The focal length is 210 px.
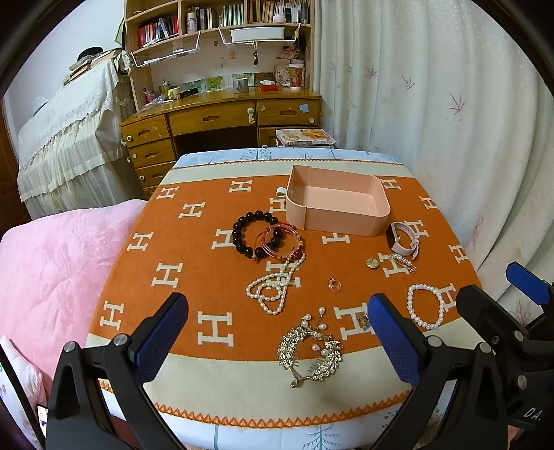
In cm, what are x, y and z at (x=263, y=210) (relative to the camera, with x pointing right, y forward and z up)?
(-2.2, 39.0, 4.5)

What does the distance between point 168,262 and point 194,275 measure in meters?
0.057

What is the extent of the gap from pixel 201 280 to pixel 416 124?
25.57 inches

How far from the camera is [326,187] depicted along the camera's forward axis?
415 mm

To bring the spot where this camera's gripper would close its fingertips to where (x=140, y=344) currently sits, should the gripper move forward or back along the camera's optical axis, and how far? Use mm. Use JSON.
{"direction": "back", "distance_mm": 69}

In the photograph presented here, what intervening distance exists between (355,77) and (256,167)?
584 mm

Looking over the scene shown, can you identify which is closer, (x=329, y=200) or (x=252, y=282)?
(x=252, y=282)

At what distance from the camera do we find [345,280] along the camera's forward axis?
283 millimetres

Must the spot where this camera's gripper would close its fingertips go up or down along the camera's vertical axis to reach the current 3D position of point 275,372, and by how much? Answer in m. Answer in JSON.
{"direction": "down", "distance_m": 0.119}

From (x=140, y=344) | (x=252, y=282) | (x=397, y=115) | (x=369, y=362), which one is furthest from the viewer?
(x=397, y=115)

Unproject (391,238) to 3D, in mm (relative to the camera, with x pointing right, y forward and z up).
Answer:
(191, 316, -6)

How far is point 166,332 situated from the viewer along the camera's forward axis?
0.261 feet

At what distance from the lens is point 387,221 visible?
36.4cm

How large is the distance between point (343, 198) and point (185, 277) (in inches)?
12.77

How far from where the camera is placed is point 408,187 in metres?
0.448

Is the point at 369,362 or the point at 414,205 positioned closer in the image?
the point at 369,362

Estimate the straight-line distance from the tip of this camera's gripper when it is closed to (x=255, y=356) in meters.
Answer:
0.137

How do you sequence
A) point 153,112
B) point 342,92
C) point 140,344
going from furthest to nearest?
point 153,112
point 342,92
point 140,344

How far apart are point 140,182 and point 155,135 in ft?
1.240

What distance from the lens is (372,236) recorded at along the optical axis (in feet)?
1.112

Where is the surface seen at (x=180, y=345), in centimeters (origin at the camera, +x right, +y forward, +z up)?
(-11.9, 22.1, -13.8)

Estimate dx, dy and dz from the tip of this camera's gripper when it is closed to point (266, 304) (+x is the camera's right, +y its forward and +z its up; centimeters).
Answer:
(-1.1, 13.2, -5.5)

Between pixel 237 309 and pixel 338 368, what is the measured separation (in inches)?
5.73

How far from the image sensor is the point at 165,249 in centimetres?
32.9

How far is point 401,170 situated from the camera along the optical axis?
50.6cm

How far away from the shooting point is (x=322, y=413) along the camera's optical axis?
164mm

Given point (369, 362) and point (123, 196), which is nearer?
point (369, 362)
